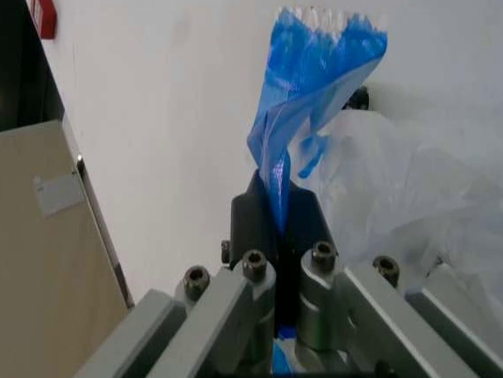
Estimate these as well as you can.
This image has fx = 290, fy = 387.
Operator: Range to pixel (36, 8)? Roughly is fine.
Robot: Estimated at 79 centimetres.
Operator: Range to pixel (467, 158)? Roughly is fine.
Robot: Estimated at 29 centimetres.
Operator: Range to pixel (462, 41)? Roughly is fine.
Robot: Estimated at 28 centimetres.
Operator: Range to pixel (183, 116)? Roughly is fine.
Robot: Estimated at 55 centimetres.
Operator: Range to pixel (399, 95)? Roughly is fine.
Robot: Estimated at 32 centimetres.
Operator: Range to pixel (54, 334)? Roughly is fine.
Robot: Estimated at 173 centimetres.
